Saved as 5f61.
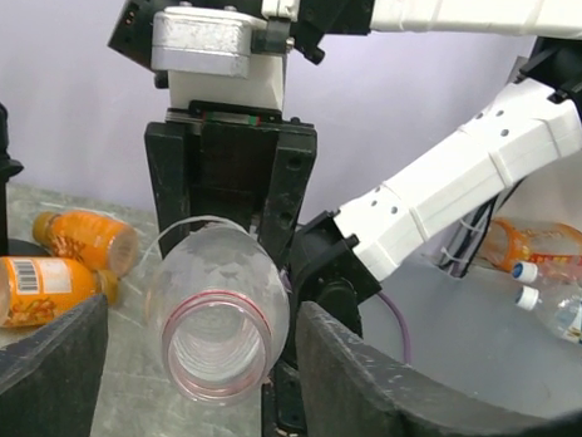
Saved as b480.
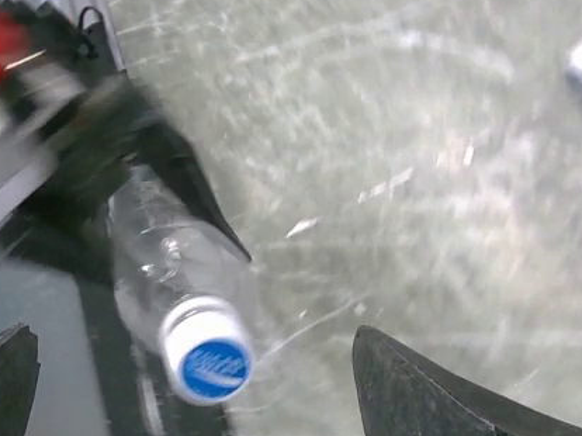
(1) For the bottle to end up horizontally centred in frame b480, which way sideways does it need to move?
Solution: Right
